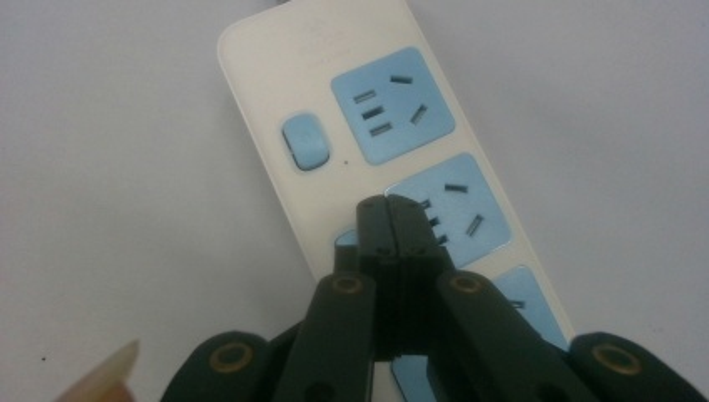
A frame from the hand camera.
pos of the power strip relative to cam, x right, y down, z forward, in inches
=> (0.1, -0.9, 4.8)
What translation vector, in inches, points from the camera to the blue switch? Axes: x right, y down, z forward.
=> (-0.7, -0.9, 4.7)
